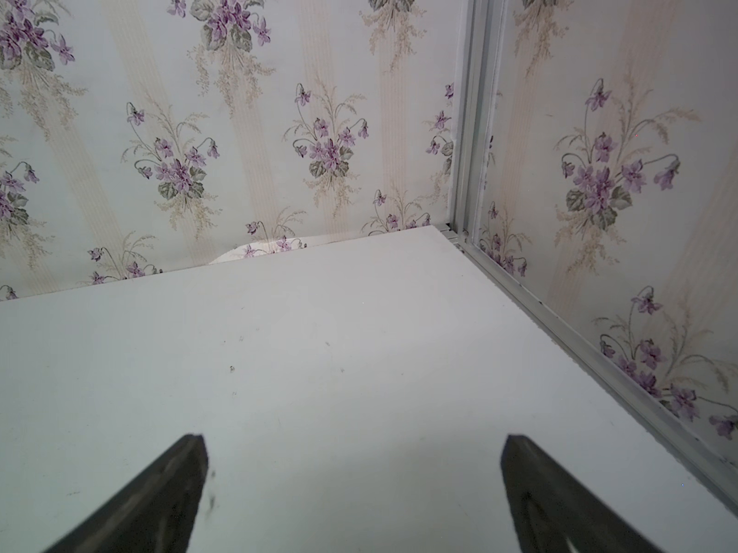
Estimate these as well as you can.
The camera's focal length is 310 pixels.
**Question:** Estimate depth: point (180, 140). (in inches)
**Answer:** about 15.9 in

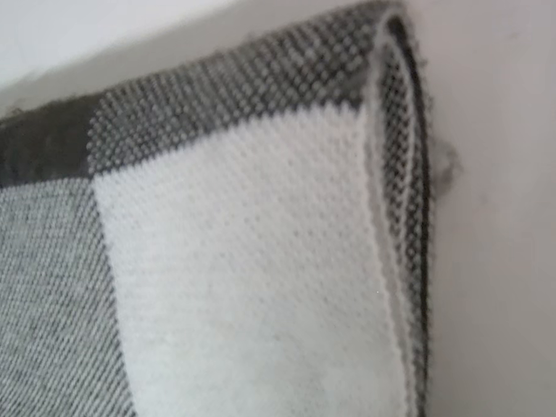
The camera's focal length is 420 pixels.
**Question:** Estimate depth: point (524, 127). (in inches)
**Answer:** about 2.9 in

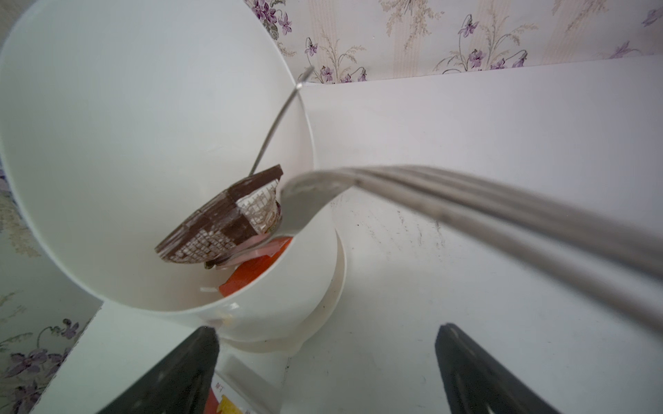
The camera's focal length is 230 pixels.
**Question:** Estimate depth: point (193, 344). (in inches)
**Answer:** about 3.1 in

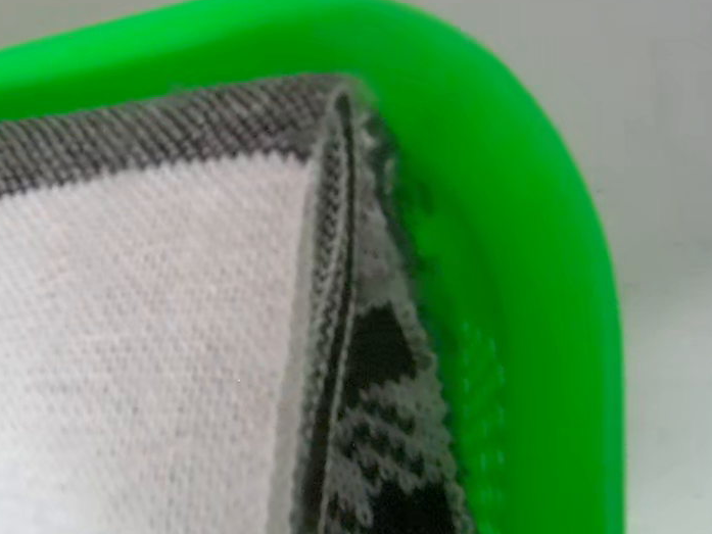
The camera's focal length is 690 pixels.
**Question:** Estimate depth: point (63, 237). (in inches)
**Answer:** about 3.9 in

